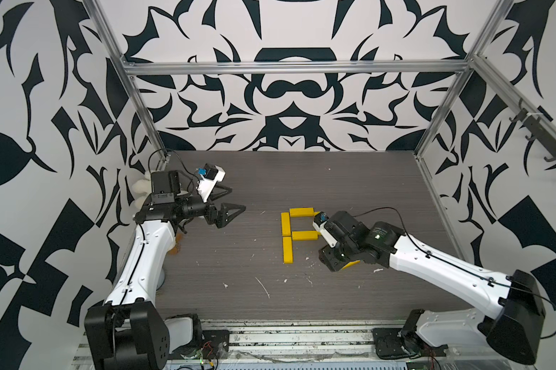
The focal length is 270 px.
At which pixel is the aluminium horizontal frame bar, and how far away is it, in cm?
(185, 67), 94.4 cm
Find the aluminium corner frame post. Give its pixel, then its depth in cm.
(506, 0), 77.8 cm
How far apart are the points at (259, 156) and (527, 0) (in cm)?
99.8
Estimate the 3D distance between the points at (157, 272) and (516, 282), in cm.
60.3
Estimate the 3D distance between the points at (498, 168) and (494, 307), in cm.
58.2
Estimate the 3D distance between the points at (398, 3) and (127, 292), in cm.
99.7
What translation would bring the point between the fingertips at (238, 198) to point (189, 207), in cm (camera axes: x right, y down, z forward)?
-10.4, 1.5, -9.3
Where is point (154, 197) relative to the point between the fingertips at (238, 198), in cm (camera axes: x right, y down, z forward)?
-17.1, -1.4, -13.9
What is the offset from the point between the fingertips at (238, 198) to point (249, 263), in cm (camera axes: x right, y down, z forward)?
1.4, 22.8, 14.7
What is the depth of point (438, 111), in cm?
109.7
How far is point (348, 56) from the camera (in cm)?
94.2
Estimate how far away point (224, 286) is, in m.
0.864
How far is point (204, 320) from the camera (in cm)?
79.7
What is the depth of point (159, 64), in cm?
96.4
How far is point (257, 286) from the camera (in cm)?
86.7
